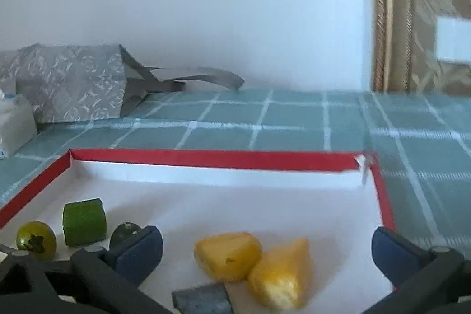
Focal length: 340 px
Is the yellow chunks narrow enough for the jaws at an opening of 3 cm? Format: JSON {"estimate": false}
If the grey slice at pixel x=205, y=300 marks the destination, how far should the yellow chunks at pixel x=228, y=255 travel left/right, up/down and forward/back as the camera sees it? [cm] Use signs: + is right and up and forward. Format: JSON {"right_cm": -0.8, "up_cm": -1.2, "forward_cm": -4.3}
